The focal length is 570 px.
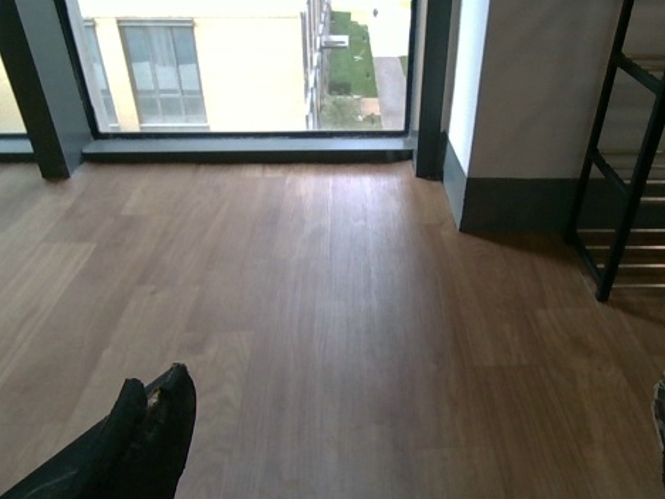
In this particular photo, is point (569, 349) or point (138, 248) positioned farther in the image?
point (138, 248)

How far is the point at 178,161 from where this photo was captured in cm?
150.6

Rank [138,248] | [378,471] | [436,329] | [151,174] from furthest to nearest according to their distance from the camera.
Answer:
[151,174], [138,248], [436,329], [378,471]

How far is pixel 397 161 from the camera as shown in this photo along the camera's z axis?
1.458 meters

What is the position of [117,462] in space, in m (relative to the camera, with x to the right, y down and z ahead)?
(-0.028, 0.028, 0.075)

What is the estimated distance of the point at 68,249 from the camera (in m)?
1.115

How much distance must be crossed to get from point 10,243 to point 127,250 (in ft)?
0.797

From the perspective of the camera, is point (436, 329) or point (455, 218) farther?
point (455, 218)

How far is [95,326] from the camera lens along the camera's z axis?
0.891 metres

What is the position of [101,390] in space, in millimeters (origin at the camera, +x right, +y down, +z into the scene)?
(-307, 188, 768)

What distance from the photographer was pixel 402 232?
1.124 m

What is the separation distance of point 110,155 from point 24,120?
0.673 ft

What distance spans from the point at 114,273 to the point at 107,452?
3.331 feet

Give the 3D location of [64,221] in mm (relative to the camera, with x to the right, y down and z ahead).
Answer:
(-561, -59, 1226)

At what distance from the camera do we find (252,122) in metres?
1.572

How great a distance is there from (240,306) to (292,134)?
76.6 centimetres

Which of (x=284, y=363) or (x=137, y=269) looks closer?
(x=284, y=363)

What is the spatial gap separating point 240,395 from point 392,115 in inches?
39.42

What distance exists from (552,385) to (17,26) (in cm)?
131.4

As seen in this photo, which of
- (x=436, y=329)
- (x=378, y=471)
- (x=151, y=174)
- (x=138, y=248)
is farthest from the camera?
(x=151, y=174)

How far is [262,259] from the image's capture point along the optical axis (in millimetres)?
1054

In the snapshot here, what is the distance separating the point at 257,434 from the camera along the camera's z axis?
0.700 m

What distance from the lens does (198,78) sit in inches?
60.21
